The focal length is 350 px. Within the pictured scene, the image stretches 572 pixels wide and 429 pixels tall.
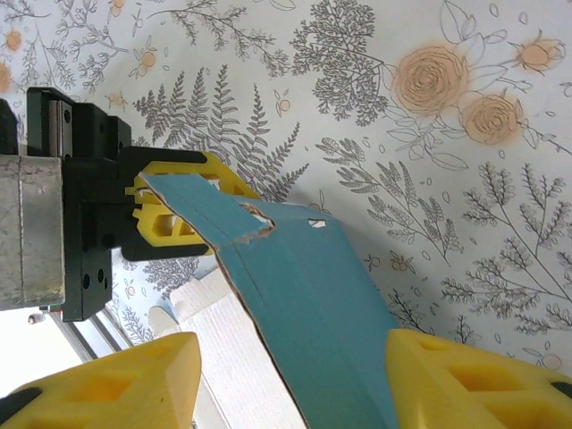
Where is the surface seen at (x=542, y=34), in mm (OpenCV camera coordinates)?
(134, -95, 182)

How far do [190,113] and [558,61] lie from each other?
23.1 centimetres

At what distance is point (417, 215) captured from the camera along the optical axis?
0.211 meters

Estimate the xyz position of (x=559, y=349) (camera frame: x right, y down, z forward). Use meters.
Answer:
(0.149, 0.075, 0.190)

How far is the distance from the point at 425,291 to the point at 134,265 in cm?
23.1

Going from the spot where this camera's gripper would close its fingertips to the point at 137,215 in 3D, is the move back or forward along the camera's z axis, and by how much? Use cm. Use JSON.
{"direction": "forward", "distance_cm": 6.4}

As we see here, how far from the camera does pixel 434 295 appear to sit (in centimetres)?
21.1

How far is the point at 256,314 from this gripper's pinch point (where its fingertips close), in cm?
1.9

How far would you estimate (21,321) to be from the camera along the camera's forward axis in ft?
1.175

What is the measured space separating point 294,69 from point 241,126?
2.10 inches

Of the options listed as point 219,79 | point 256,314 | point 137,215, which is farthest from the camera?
point 219,79

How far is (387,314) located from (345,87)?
14.3 centimetres

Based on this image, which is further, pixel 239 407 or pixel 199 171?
pixel 239 407

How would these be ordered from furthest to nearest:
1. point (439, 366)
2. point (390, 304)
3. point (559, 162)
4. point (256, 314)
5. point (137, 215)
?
point (390, 304) → point (559, 162) → point (137, 215) → point (256, 314) → point (439, 366)

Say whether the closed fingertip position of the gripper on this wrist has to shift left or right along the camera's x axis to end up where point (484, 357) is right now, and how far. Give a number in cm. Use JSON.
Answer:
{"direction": "right", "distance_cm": 4.0}

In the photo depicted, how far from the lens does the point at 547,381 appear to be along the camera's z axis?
0.064 m

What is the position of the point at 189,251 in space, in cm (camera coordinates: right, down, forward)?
(-4.7, 1.8, 16.8)

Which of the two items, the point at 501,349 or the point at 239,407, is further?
the point at 239,407

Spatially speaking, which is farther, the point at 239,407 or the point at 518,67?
the point at 239,407

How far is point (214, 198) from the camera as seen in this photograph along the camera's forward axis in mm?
137

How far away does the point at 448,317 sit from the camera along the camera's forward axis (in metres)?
0.209

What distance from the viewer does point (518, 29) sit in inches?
7.30

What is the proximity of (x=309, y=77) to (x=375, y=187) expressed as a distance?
0.084 m

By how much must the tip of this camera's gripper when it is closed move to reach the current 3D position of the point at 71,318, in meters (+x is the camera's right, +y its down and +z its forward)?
(-0.093, 0.009, 0.054)

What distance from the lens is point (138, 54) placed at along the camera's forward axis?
279 millimetres

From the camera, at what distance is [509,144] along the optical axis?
0.626 ft

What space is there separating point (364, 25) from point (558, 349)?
218 mm
